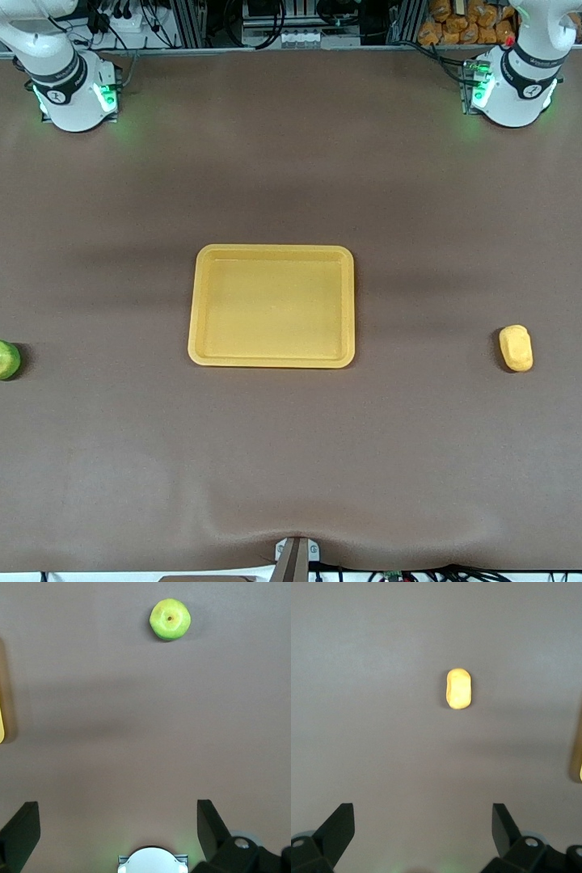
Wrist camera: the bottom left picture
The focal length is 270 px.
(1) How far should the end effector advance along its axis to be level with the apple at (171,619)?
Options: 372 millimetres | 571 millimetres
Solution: 372 millimetres
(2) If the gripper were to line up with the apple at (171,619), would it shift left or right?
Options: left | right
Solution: right
